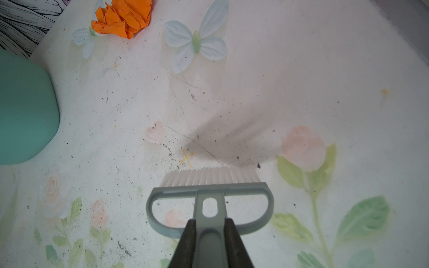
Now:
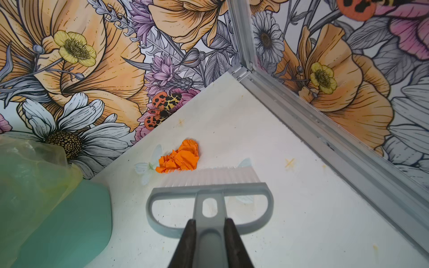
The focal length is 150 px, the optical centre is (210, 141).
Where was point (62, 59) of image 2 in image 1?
out of view
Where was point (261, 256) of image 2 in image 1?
[227, 120]
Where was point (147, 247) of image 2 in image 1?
[98, 126]
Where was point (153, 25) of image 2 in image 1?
out of view
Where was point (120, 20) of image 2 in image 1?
out of view
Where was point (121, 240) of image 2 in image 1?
[70, 124]
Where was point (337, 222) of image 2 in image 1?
[342, 65]
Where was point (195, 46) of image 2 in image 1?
out of view
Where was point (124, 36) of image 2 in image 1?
out of view
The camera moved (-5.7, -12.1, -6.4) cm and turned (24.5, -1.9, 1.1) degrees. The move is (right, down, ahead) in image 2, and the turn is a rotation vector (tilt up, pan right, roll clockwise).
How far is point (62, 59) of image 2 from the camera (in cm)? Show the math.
Same point in image 1: out of view, so can't triangulate
Estimated depth ≈ 29.8 cm
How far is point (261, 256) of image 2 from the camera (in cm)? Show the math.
Same point in image 1: (227, 120)
Lens distortion: small, but non-square pixels can throw off triangulation
Estimated depth ≈ 24.8 cm
